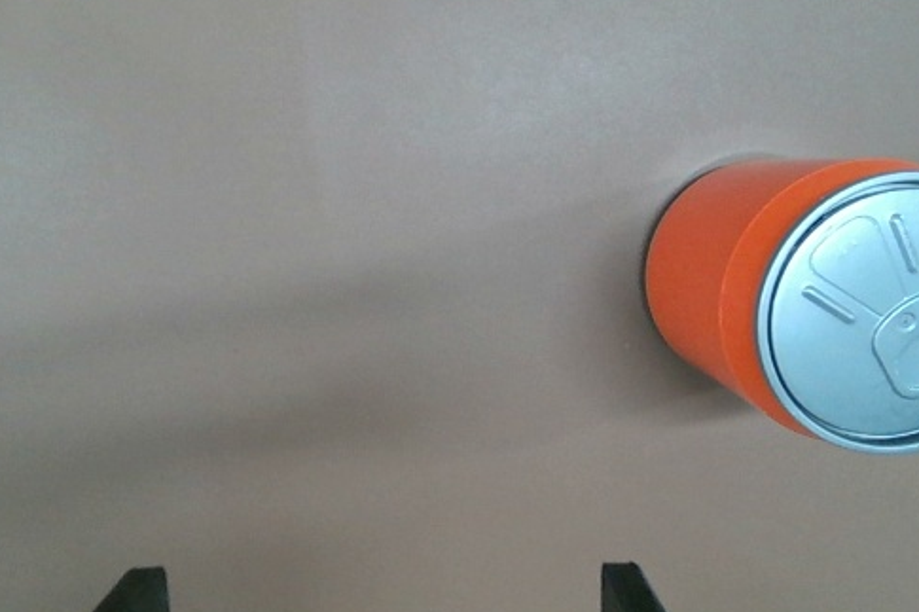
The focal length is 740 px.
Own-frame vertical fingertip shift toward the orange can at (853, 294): up
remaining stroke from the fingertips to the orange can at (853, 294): 260 mm
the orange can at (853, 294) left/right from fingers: 255 mm to the right
